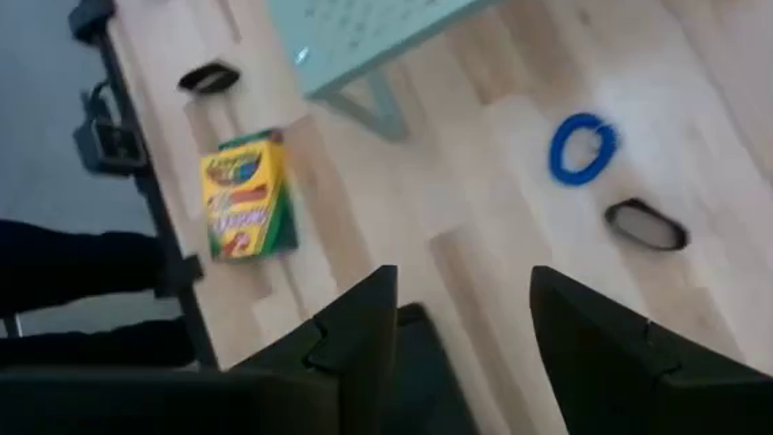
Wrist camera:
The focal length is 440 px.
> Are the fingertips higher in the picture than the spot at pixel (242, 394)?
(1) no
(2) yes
(2)
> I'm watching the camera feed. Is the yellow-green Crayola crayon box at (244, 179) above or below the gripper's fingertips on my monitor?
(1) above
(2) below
(1)
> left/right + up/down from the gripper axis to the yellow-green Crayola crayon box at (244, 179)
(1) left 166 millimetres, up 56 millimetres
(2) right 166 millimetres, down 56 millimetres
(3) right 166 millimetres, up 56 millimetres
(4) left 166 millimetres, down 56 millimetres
(4)
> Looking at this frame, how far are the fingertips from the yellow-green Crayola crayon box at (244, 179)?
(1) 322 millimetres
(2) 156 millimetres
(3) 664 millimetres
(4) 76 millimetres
(1)
